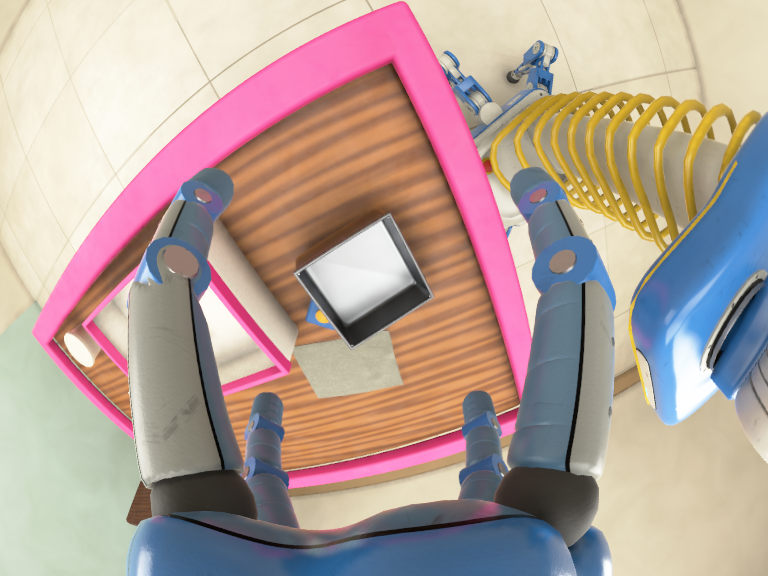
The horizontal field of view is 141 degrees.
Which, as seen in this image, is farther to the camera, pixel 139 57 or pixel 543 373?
pixel 139 57

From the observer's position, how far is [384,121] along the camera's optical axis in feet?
1.021

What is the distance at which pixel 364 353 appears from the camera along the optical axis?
479 millimetres

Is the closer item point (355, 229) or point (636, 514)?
point (355, 229)

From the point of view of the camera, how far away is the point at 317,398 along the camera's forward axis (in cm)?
53.6

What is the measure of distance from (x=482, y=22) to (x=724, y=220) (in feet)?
3.345

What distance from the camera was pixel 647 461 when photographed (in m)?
1.161

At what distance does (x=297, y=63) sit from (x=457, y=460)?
7.199 feet

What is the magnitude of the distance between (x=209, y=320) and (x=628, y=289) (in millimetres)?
1817

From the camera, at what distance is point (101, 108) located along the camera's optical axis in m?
0.763

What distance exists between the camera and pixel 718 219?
159 millimetres

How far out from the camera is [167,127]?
2.842ft

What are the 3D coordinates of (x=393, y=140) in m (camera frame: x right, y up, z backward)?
(0.011, 0.165, -0.323)

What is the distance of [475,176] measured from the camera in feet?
1.034

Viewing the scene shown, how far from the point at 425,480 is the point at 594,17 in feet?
8.830

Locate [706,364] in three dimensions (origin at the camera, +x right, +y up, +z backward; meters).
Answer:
(0.347, -0.082, -0.198)

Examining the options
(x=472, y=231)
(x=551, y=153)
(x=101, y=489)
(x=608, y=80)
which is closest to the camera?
(x=472, y=231)

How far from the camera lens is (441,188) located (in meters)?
0.353

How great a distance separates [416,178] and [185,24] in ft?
3.800

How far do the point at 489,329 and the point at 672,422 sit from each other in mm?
330

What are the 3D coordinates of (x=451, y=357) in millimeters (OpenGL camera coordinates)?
(110, -114, -493)

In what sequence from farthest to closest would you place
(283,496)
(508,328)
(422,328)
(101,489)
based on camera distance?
1. (101,489)
2. (422,328)
3. (508,328)
4. (283,496)

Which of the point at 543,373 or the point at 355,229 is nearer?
the point at 543,373
